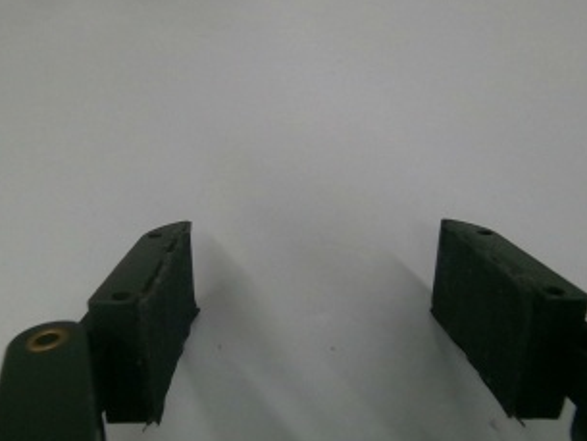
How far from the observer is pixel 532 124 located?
0.489ft

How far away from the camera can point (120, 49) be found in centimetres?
16.4

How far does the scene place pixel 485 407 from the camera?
0.10m

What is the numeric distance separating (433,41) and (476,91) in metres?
0.03

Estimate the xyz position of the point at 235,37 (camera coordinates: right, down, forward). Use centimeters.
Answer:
(-2.4, -7.4, 16.8)

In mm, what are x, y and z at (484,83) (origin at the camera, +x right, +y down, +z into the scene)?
(71, -51, 158)

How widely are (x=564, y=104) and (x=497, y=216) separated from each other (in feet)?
0.20

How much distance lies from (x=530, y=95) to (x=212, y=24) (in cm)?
12.7

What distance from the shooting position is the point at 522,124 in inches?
5.86

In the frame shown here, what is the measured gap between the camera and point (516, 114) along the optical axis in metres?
0.15

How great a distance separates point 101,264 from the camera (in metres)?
0.11

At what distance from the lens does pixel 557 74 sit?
0.16 m

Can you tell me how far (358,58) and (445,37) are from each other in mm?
38

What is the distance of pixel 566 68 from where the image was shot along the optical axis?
6.42 inches

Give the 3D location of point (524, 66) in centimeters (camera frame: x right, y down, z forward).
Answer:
(8.9, -5.9, 16.3)

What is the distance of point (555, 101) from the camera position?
0.507ft
